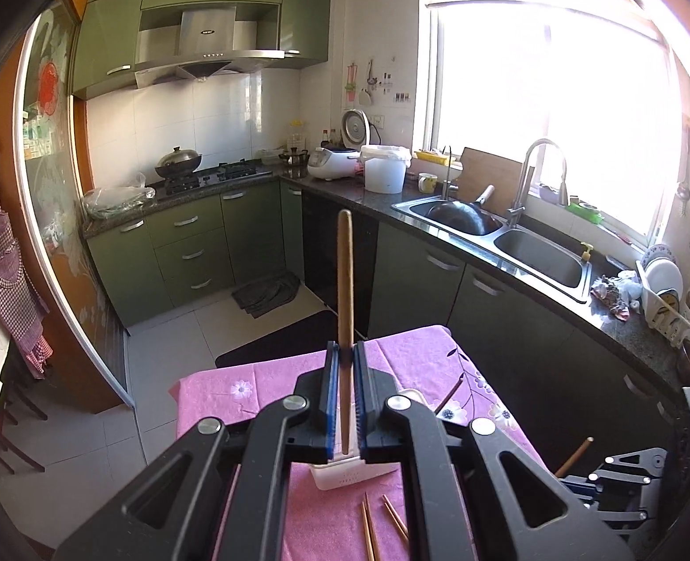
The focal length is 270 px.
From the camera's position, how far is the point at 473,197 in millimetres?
1143

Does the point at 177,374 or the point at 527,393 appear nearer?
the point at 527,393

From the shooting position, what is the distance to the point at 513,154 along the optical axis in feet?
3.502

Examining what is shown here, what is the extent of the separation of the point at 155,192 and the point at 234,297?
922 millimetres

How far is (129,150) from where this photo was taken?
1.266 metres

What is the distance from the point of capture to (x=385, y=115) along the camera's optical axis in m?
1.451

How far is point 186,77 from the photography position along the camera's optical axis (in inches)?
47.69

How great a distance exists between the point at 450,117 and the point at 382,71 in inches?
20.48

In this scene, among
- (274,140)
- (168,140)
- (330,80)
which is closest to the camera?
(168,140)

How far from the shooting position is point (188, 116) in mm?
1445

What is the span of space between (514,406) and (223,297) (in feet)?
6.052

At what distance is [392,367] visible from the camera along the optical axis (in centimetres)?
51.0

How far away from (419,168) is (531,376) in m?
1.191

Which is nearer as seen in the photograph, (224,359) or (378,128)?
(224,359)

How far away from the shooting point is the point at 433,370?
0.504 metres

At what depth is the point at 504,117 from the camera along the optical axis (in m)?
1.018

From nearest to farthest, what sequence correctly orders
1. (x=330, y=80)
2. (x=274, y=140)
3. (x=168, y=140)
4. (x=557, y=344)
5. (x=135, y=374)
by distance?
(x=557, y=344) → (x=135, y=374) → (x=168, y=140) → (x=330, y=80) → (x=274, y=140)

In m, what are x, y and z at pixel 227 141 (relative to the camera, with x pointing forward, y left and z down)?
(1.735, 0.889, -1.061)

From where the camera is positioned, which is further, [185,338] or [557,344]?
[185,338]

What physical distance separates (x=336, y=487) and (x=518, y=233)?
109.9cm

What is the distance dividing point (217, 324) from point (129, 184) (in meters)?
1.111

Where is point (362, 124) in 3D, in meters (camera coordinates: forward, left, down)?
(1.357, -0.099, -0.882)

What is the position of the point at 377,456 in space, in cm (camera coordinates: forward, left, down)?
(6.6, -0.9, 5.0)
